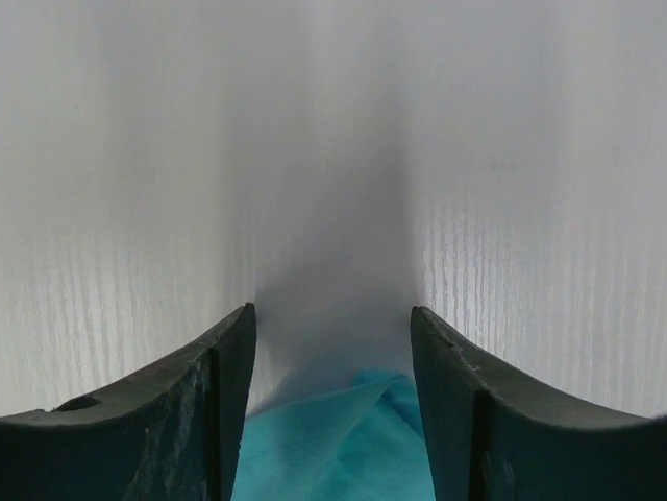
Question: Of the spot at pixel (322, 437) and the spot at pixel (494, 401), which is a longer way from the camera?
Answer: the spot at pixel (322, 437)

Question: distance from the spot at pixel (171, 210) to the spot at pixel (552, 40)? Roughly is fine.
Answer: 135 mm

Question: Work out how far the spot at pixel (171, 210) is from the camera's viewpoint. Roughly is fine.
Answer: 149 mm

